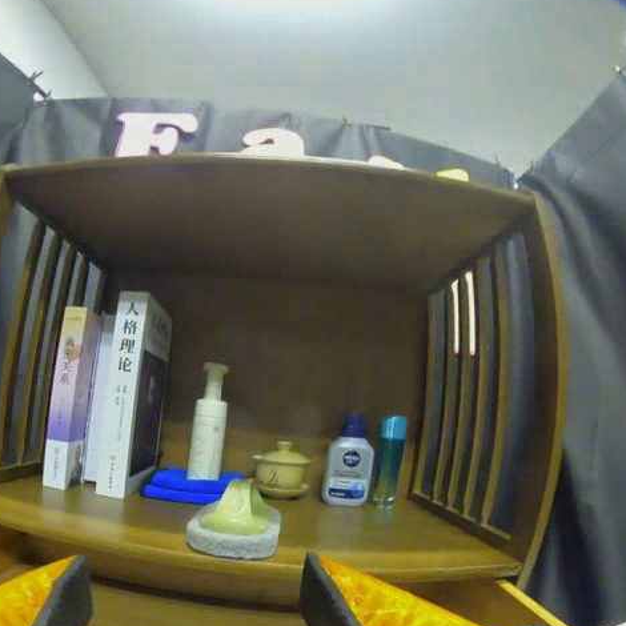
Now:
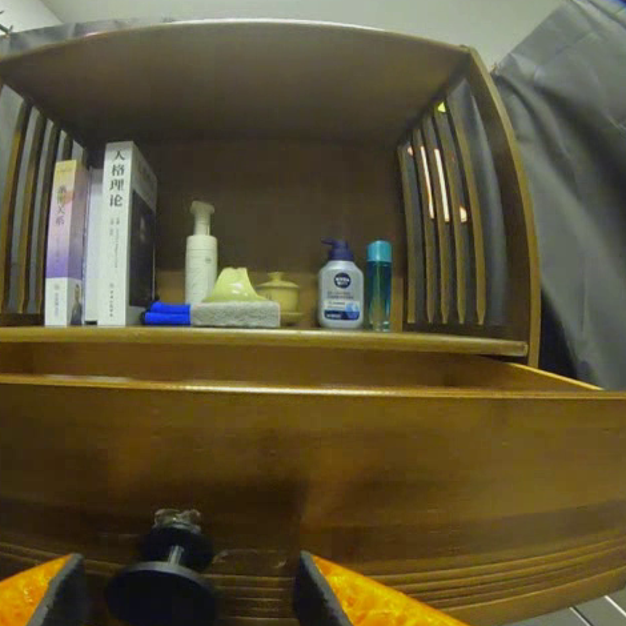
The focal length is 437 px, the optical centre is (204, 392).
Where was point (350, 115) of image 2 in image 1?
[386, 264]
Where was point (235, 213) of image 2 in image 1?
[250, 364]
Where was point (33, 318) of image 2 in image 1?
[32, 471]
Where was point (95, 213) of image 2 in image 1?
[103, 369]
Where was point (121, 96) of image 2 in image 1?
[142, 226]
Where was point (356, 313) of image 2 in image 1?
[361, 492]
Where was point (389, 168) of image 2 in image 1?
[417, 320]
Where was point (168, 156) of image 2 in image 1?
[187, 291]
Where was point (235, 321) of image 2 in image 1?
[230, 553]
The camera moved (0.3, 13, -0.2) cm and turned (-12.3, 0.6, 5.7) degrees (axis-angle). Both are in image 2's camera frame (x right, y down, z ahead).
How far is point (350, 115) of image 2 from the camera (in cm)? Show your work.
In image 1: (386, 264)
Lens distortion: too large to triangulate
Estimated depth ≈ 48.8 cm
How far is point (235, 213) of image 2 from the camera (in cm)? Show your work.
In image 1: (250, 364)
Lens distortion: too large to triangulate
Estimated depth ≈ 63.6 cm
